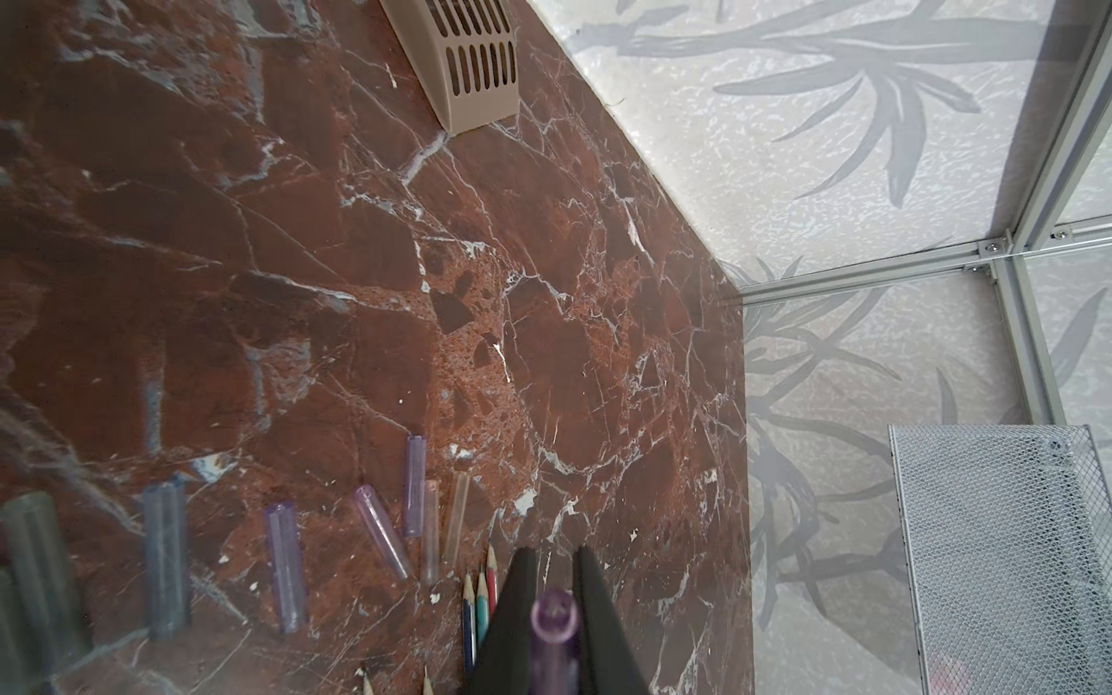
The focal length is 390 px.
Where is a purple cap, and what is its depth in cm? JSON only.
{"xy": [368, 505], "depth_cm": 18.4}
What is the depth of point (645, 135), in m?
0.50
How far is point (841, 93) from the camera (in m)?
0.42
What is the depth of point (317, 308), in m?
0.18
